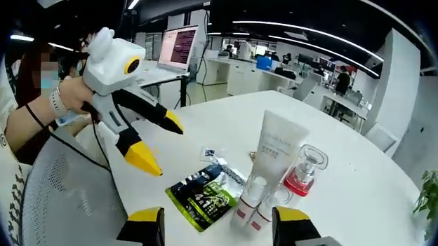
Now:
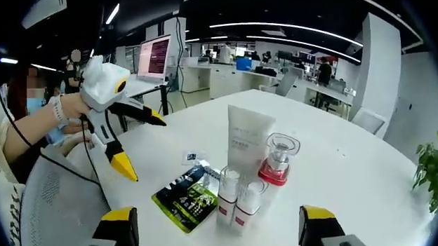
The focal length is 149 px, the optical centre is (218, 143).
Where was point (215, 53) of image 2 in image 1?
[235, 49]
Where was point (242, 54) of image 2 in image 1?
[262, 53]
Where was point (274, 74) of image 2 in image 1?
[293, 77]
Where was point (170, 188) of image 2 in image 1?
[185, 183]
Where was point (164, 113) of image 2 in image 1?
[182, 106]
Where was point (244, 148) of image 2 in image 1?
[274, 156]
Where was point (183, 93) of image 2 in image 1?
[203, 86]
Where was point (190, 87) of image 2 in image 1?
[208, 80]
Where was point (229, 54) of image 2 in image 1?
[249, 51]
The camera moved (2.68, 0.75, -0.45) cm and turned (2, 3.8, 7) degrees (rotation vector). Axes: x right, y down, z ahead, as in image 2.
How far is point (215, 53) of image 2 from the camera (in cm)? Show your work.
In image 1: (235, 49)
Lens distortion: too large to triangulate
Depth ≈ 441.5 cm
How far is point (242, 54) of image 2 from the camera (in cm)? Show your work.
In image 1: (262, 53)
Lens distortion: too large to triangulate
Depth ≈ 483.0 cm
